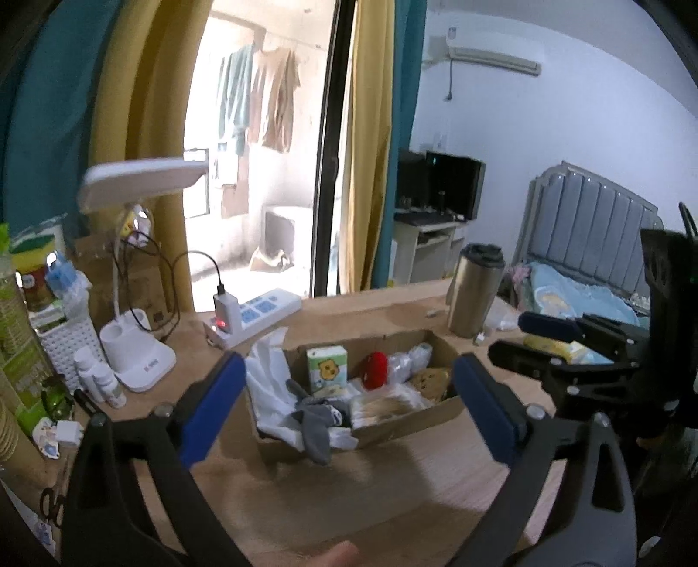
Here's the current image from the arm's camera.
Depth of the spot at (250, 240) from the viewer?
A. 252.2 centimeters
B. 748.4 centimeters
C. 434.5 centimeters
A

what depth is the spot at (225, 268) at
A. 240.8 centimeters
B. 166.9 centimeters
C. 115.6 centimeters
A

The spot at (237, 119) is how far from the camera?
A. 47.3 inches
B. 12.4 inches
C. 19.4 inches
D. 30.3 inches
A

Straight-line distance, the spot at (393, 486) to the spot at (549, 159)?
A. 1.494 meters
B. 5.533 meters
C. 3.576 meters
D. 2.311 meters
D

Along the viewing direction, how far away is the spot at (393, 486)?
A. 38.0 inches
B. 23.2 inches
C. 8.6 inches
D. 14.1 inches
C

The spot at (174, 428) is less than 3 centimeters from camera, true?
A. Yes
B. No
B

